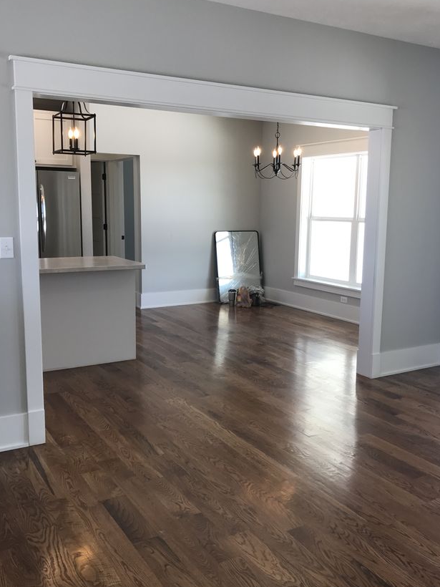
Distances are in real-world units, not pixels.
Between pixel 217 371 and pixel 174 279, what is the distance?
3136mm

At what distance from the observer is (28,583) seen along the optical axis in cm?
216

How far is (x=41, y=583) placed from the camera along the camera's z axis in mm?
2166

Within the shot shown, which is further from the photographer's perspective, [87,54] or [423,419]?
[423,419]

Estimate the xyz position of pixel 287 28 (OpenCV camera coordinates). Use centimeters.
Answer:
(47, -182, 389)

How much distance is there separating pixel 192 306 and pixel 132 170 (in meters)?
2.00

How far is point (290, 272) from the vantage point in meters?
7.91

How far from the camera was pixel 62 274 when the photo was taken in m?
4.73

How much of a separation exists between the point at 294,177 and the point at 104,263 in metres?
3.61

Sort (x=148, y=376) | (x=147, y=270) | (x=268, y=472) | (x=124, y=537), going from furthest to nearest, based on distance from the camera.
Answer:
(x=147, y=270)
(x=148, y=376)
(x=268, y=472)
(x=124, y=537)

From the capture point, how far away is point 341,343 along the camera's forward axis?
593 cm

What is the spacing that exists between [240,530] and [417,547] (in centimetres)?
76

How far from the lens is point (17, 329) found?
10.8 feet

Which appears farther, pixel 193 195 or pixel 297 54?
pixel 193 195

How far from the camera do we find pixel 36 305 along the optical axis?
10.8 ft

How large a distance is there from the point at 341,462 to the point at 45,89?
2653 millimetres

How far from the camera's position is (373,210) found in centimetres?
456

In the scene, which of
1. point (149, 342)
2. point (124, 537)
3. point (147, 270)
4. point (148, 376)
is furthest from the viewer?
point (147, 270)

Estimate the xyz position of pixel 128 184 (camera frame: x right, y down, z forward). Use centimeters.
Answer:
(-127, -151, 785)

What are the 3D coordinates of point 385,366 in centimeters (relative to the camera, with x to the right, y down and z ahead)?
(140, 62, 479)

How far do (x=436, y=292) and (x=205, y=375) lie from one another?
7.15 feet

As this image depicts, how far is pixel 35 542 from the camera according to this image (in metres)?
2.42

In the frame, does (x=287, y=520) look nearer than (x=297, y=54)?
Yes
